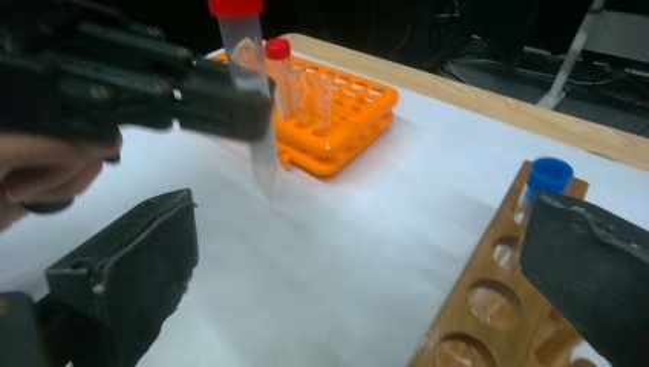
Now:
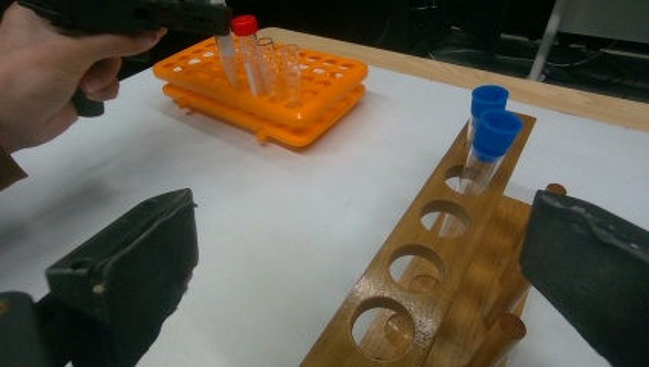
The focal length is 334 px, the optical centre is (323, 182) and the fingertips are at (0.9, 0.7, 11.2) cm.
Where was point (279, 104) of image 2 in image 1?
[306, 130]
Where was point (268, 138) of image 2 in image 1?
[291, 162]
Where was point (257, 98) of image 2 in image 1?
[283, 121]
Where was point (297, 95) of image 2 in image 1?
[326, 121]
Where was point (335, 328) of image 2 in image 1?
out of view
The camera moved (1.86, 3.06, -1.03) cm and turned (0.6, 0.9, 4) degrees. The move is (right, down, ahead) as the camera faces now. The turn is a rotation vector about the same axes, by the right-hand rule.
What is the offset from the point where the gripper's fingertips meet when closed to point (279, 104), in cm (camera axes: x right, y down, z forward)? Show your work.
Same point in image 1: (306, 130)
Lens distortion: small
Corrected for the turn = (306, 130) rotated by (-0.6, -0.9, -4) degrees = (297, 135)
Shift in y = 135 - 104 = 31 px
Pixels from centre = 135 - 182 = -47 px
Depth = (focal length · move down - pixels from centre · move ahead) / shift = (334 · 3.06 - (-47) · (-1.03)) / 31 = (1022.04 - 48.41) / 31 = 973.63 / 31 = 31.4 cm
Right of the camera = (x - centre x) · depth / focal length = (279 - 323) · 31.4 / 334 = -4.1 cm
Down from the camera = (y - centre y) · depth / focal length = (104 - 182) · 31.4 / 334 = -7.3 cm
Offset = (right, down, depth) - fingertips = (-4.1, -7.3, 31.4) - (0.9, 0.7, 11.2) = (-5.0, -8.0, 20.2) cm
Would closing now pinch that exact spot? no
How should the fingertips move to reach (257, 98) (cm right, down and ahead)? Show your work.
Same point in image 1: (283, 121)
Lens distortion: small
Corrected for the turn = (283, 121) rotated by (-0.6, -0.9, -4) degrees = (274, 128)
Shift in y = 128 - 98 = 30 px
Pixels from centre = 128 - 182 = -54 px
Depth = (focal length · move down - pixels from centre · move ahead) / shift = (334 · 3.06 - (-54) · (-1.03)) / 30 = (1022.04 - 55.62) / 30 = 966.42 / 30 = 32.2 cm
Right of the camera = (x - centre x) · depth / focal length = (257 - 323) · 32.2 / 334 = -6.4 cm
Down from the camera = (y - centre y) · depth / focal length = (98 - 182) · 32.2 / 334 = -8.1 cm
Offset = (right, down, depth) - fingertips = (-6.4, -8.1, 32.2) - (0.9, 0.7, 11.2) = (-7.3, -8.8, 21.0) cm
Would closing now pinch that exact spot? no
